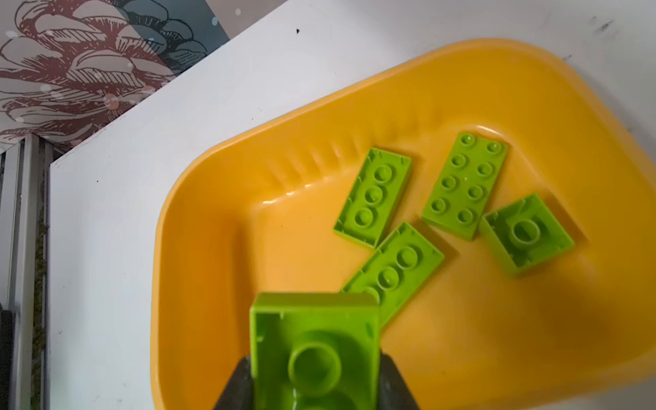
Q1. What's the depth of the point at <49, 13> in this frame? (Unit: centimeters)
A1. 33.1 cm.

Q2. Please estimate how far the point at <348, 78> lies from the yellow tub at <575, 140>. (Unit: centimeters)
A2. 17.6 cm.

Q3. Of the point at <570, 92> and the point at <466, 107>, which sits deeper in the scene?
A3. The point at <466, 107>.

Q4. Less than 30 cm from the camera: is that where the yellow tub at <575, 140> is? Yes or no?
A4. Yes.

